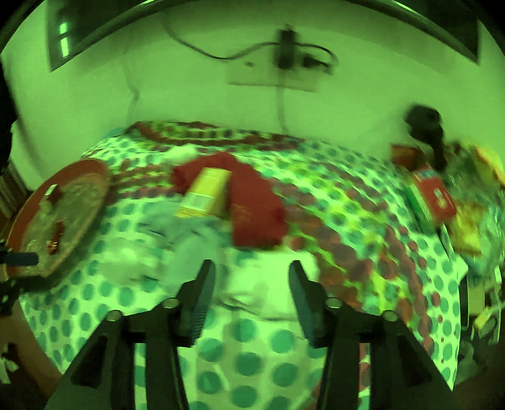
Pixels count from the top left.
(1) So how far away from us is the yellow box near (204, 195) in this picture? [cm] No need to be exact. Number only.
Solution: 21
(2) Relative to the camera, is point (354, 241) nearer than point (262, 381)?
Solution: No.
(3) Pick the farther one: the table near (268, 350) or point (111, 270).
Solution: point (111, 270)
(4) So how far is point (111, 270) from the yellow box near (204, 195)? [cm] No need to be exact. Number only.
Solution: 14
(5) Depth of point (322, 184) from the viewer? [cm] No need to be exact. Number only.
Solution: 31
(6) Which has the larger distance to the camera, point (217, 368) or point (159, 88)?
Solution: point (159, 88)
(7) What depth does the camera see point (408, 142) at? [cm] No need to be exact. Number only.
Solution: 32
